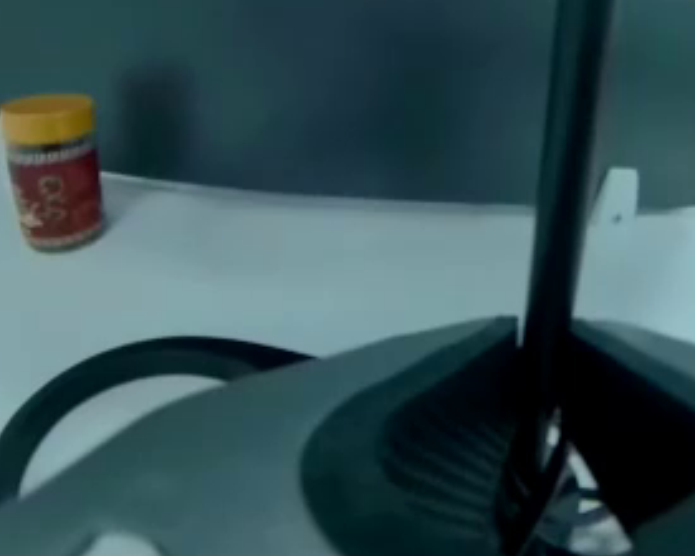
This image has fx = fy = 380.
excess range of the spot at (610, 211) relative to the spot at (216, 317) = 5.6 centimetres.
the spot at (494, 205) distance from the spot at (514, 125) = 9.6 centimetres.
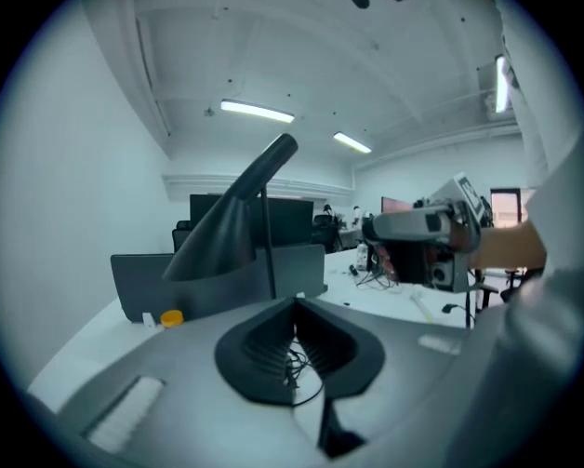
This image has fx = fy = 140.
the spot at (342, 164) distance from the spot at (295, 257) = 472.6 centimetres.
